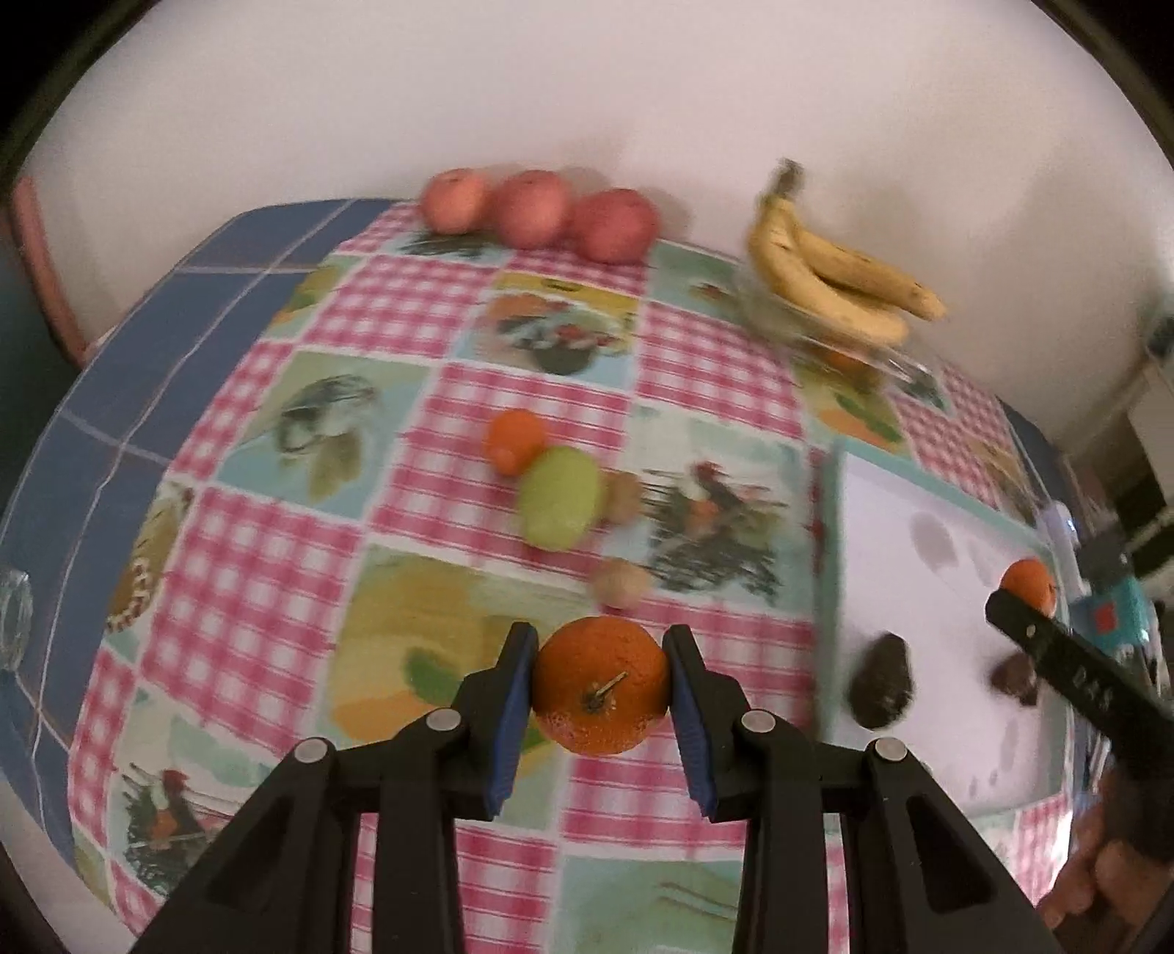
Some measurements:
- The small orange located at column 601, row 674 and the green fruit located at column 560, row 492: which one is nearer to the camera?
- The small orange
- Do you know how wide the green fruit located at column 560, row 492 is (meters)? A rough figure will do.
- About 0.04 m
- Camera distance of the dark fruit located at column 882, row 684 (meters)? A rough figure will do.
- About 0.19 m
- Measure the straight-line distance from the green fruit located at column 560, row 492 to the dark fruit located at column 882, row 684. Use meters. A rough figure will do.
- About 0.19 m
